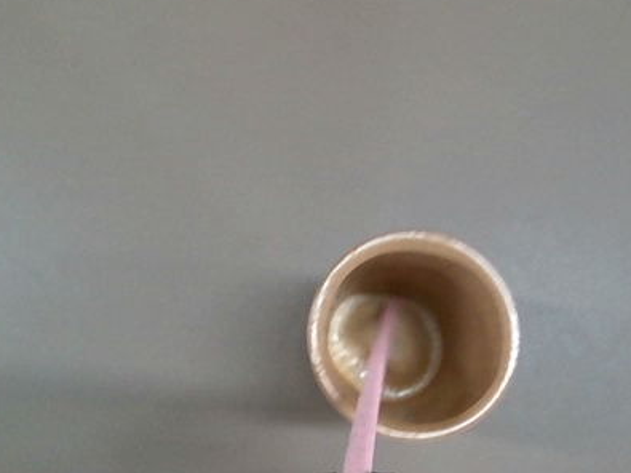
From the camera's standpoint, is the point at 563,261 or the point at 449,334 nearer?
the point at 449,334

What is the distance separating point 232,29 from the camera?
382mm

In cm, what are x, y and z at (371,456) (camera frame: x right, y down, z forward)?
(1.5, 6.0, 16.6)

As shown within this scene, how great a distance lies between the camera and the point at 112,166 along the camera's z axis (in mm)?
371

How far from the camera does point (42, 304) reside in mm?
359

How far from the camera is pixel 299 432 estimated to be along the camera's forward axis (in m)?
0.338

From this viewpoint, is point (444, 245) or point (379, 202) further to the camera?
point (379, 202)

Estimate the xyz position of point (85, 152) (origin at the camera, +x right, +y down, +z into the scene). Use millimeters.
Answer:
(-129, -47, 373)

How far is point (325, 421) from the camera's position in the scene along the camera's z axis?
0.339 m

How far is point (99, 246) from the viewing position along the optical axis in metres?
0.363

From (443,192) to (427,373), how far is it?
0.109 metres

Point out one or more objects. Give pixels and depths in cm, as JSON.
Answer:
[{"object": "chopstick", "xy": [368, 413], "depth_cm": 19.4}]

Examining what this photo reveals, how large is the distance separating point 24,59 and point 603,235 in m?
0.351

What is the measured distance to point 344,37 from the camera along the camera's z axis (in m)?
0.378

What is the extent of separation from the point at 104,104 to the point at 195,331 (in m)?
0.141

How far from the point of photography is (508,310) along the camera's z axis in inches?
9.03

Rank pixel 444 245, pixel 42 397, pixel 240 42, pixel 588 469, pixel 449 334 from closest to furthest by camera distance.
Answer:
pixel 444 245
pixel 449 334
pixel 588 469
pixel 42 397
pixel 240 42

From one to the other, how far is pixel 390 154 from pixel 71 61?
7.55 inches
